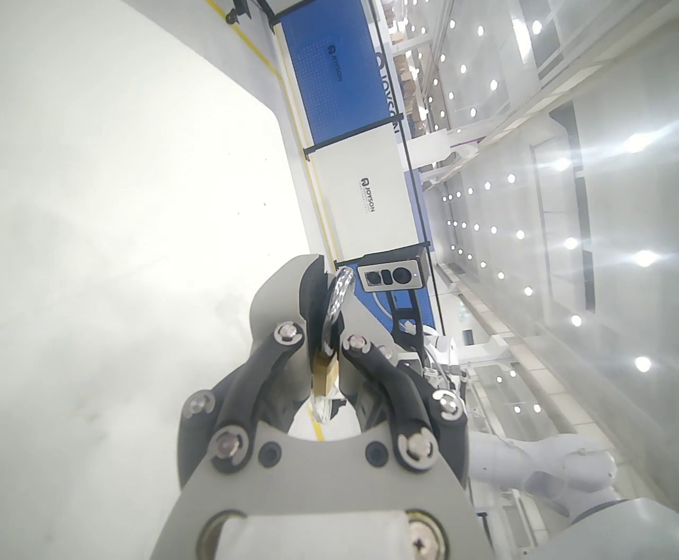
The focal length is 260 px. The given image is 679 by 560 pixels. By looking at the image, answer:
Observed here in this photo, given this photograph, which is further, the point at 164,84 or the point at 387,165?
the point at 387,165

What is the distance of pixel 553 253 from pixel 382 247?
3244mm

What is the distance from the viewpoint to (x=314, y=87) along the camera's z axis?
268.5 cm

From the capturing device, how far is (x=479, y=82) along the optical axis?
14.775 ft

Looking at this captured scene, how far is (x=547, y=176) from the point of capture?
12.524 ft

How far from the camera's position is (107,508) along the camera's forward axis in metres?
0.166

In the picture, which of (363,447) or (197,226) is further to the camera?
(197,226)

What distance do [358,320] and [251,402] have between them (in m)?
0.059

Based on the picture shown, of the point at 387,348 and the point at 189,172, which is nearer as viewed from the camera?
the point at 387,348

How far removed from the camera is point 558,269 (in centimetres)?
404.3

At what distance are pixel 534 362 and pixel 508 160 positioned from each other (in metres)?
4.030

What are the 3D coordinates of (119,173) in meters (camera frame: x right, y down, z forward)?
(-0.196, -0.099, 0.226)

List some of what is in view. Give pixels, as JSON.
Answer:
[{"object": "padlock", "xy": [323, 373]}]

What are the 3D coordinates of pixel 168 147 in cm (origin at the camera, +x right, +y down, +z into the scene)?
(-18.9, -15.6, 28.8)

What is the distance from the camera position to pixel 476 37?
4.150 meters

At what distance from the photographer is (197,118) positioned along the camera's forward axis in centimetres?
34.3

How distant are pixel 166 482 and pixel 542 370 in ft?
21.403

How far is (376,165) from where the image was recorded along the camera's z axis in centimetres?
282.2
